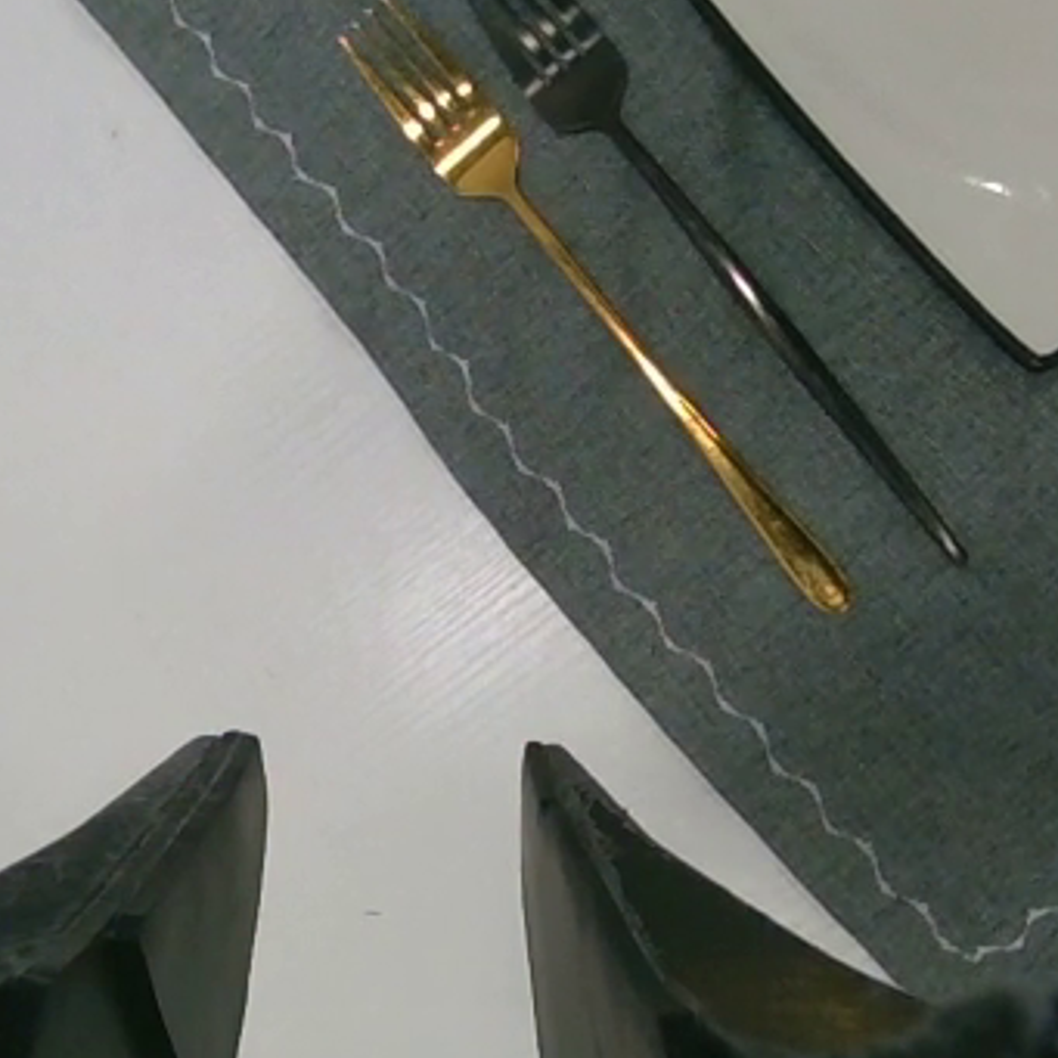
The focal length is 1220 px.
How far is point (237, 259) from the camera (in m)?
0.379
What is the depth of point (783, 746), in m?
0.340
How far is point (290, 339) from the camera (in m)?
0.376
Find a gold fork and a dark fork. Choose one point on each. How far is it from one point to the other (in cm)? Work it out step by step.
Gold fork: pixel (432, 100), depth ≈ 35.0 cm
Dark fork: pixel (550, 41), depth ≈ 33.9 cm
Gap across the image ≈ 3.5 cm
Depth gap = 35.0 - 33.9 = 1.1 cm
Straight-line distance = sqrt(gap across the image^2 + depth gap^2) = sqrt(3.5^2 + 1.1^2) = 3.7 cm
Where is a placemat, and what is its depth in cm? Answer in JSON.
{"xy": [1047, 752], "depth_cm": 32.0}
